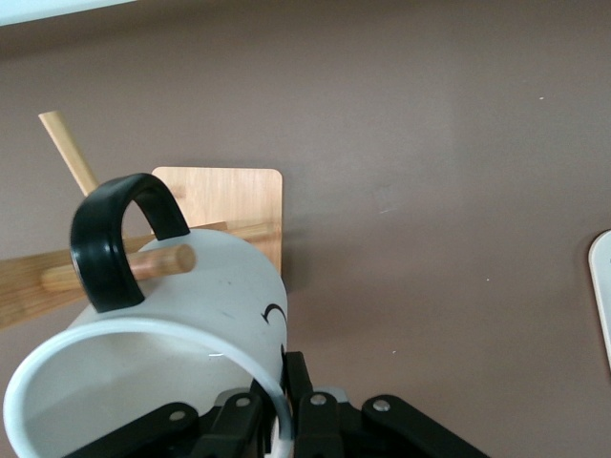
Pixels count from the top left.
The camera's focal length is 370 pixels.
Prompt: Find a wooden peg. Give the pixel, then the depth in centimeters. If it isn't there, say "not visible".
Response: [167, 262], 13 centimetres

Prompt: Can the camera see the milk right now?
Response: No

